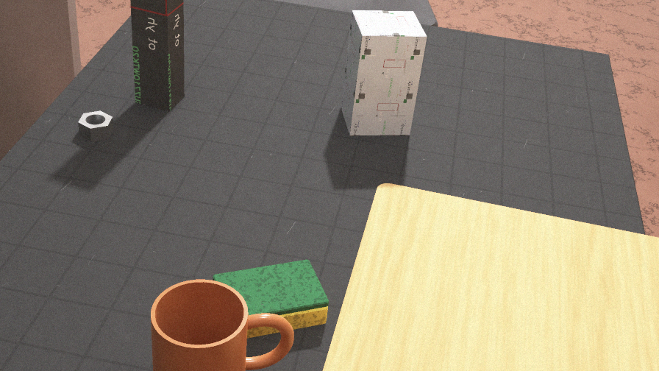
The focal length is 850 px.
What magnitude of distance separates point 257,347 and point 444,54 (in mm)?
596

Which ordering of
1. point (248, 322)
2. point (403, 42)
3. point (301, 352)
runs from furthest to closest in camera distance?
1. point (403, 42)
2. point (301, 352)
3. point (248, 322)

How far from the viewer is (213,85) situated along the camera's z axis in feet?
3.38

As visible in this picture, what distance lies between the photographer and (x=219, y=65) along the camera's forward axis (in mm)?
1072

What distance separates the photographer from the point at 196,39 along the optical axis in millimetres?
1124

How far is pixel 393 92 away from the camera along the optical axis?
941 mm

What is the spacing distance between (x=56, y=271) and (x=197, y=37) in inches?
18.75

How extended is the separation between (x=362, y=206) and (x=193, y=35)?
16.12 inches

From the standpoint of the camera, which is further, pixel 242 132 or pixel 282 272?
pixel 242 132

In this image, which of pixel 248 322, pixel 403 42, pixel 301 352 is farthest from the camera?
pixel 403 42

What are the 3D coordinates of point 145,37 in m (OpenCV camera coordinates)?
(-0.201, -0.162, 0.927)

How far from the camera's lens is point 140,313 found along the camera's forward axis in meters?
0.71

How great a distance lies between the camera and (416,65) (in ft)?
3.04

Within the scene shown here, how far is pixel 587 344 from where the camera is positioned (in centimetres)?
73.1

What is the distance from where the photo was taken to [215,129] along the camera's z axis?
3.126 ft

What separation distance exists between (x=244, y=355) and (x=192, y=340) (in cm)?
6.3

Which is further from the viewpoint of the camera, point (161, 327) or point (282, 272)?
point (282, 272)

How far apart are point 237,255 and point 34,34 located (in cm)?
114.7

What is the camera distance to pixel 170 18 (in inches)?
35.86

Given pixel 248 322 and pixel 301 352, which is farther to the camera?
pixel 301 352

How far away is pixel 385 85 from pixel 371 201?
0.468ft

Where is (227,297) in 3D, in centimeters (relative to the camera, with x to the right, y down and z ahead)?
(-7.7, 8.4, 63.9)

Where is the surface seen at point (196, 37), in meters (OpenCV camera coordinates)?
(-0.177, -0.196, 1.127)
